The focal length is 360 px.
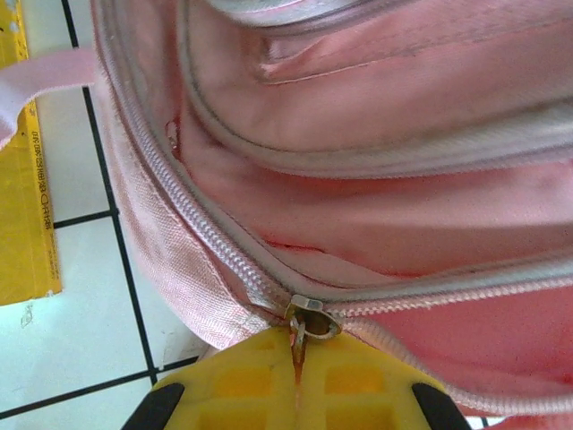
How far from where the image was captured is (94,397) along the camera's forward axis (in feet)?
0.684

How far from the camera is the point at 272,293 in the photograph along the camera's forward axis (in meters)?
0.101

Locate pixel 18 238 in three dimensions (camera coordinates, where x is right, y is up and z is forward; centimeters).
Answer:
(-15.0, -1.2, 19.7)

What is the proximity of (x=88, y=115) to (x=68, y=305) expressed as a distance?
116 millimetres

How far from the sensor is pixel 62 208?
0.212 meters

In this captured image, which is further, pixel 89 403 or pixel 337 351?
pixel 89 403

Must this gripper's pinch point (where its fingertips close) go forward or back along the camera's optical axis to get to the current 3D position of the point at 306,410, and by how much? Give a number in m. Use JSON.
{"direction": "back", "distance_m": 0.037}

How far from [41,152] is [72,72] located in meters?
0.053

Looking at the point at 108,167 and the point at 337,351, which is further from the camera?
the point at 108,167

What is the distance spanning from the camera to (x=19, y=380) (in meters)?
0.204

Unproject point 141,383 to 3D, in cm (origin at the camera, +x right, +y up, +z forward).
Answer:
(-8.6, -10.1, 21.2)

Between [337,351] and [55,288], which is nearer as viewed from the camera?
[337,351]

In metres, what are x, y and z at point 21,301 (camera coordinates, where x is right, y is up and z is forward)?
(-0.147, -0.047, 0.195)

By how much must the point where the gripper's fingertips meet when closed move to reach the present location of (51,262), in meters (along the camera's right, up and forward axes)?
(-0.136, 0.008, 0.108)

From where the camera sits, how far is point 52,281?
19.9 cm

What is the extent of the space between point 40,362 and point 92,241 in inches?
2.99

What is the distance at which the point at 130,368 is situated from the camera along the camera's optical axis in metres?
0.212

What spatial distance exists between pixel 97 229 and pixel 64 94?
0.086 metres

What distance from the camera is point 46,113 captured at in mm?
214

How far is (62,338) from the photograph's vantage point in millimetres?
208

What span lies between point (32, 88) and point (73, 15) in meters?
0.054

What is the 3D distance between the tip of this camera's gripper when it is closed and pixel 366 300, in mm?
25

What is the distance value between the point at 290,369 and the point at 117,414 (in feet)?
0.637

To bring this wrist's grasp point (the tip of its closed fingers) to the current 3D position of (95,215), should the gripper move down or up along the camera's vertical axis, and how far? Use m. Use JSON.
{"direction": "up", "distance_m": 0.035}

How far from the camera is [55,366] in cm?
20.7
